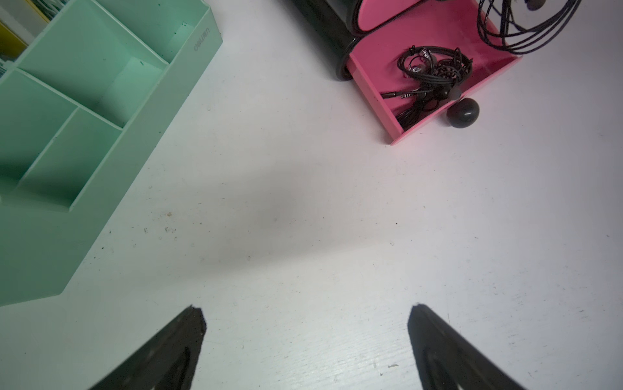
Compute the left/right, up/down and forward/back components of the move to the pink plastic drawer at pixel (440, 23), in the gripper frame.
The fingertips will meet the pink plastic drawer at pixel (440, 23) after a gripper-frame move of 6.8 in to the right, 5.7 in up and 11.3 in forward.
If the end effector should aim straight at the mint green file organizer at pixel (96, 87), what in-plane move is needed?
It needs 8.7 in to the left and 3.0 in up.
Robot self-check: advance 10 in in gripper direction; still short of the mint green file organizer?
No.
